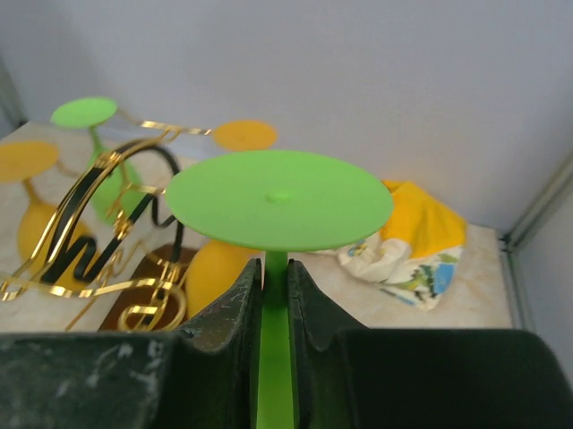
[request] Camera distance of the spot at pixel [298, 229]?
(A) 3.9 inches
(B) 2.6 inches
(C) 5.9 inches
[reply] A
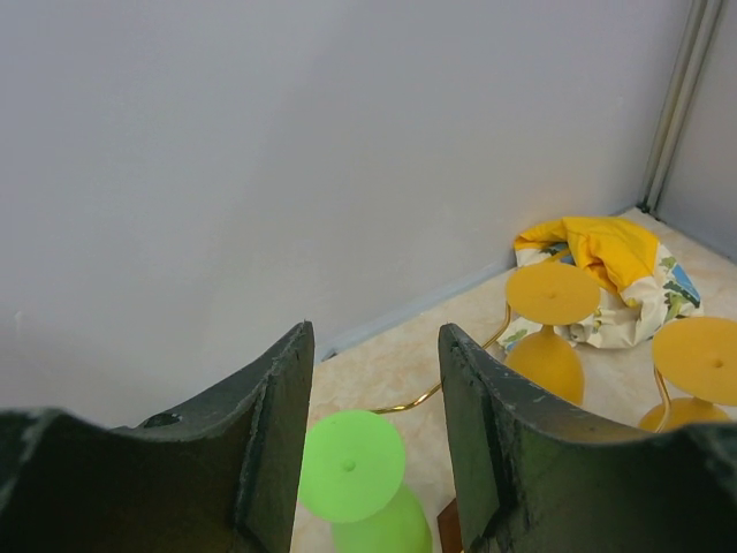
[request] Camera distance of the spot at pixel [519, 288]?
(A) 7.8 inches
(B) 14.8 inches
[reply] B
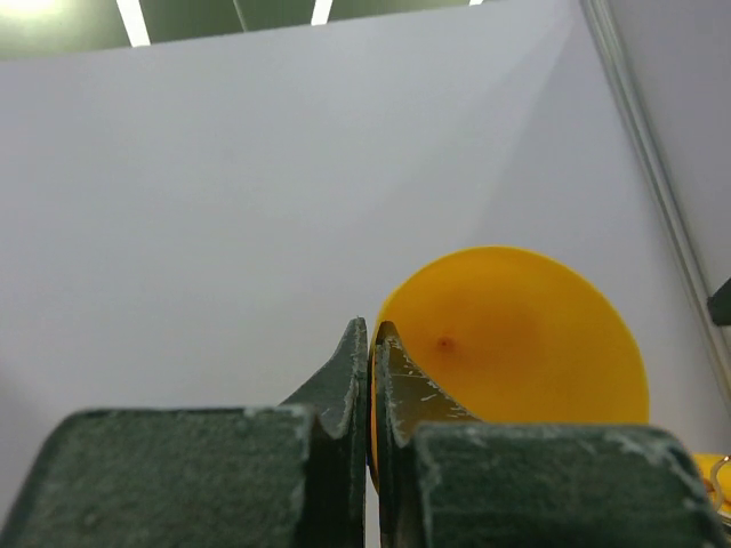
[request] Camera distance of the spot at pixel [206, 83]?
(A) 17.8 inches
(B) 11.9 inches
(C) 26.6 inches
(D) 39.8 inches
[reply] C
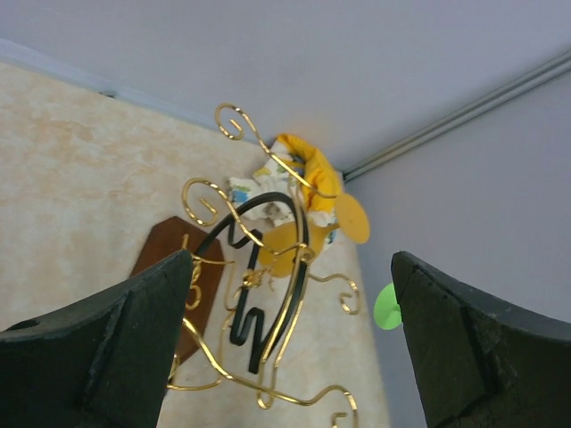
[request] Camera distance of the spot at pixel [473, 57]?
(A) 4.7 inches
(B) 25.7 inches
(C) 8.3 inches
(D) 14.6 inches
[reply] B
